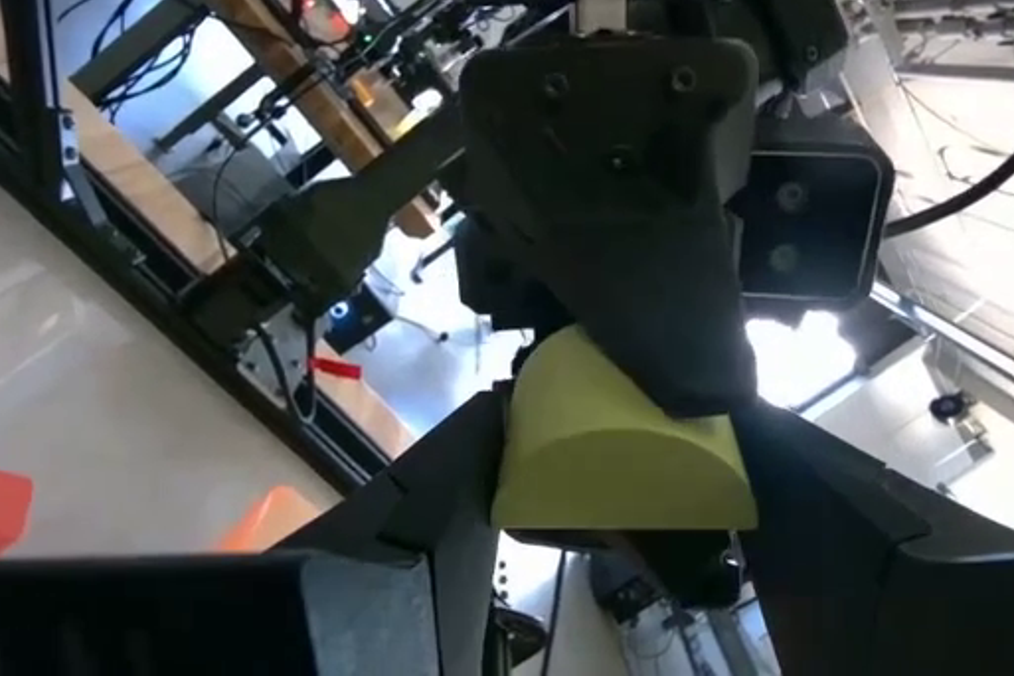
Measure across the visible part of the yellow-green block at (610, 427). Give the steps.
Real size ≈ 3.2 cm
Endpoints: (508, 427), (730, 427)
Size in pixels = 730 - 508 = 222 px
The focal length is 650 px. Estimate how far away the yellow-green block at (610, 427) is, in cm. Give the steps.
Distance from the camera = focal length · real size / size in pixels = 650 · 3.2 / 222 = 9.4 cm
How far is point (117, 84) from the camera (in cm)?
128.5
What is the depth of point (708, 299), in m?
0.096
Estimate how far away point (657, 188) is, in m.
0.105
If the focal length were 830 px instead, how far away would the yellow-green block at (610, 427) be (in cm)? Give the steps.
Distance from the camera = focal length · real size / size in pixels = 830 · 3.2 / 222 = 12.0 cm
